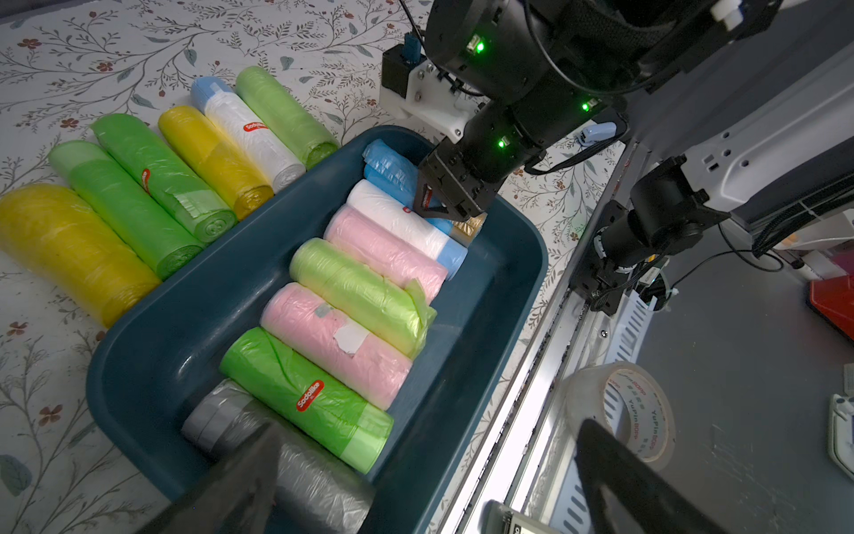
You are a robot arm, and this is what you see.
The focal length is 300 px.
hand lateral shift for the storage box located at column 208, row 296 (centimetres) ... 18.5 left
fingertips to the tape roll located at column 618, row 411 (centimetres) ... 35.8
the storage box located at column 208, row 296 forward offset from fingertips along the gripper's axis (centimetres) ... 15.4
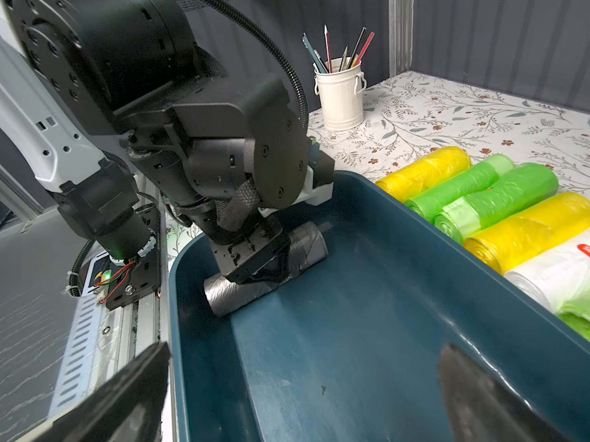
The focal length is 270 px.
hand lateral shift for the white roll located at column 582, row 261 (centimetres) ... 23.9 right
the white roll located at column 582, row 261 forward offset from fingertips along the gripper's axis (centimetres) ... 12.9
